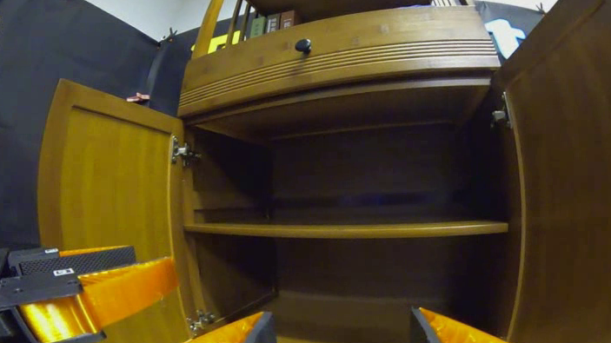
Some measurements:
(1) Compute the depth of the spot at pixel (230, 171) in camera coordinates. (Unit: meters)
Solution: I'd say 0.635 meters.
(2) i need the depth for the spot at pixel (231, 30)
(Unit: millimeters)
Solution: 688 millimeters, roughly.
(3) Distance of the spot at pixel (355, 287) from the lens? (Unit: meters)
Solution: Looks like 0.710 meters.
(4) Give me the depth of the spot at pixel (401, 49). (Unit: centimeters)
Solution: Somewhere near 34.6 centimeters.
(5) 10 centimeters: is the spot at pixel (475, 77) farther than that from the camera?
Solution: Yes.
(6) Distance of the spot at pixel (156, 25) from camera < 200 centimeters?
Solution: Yes.
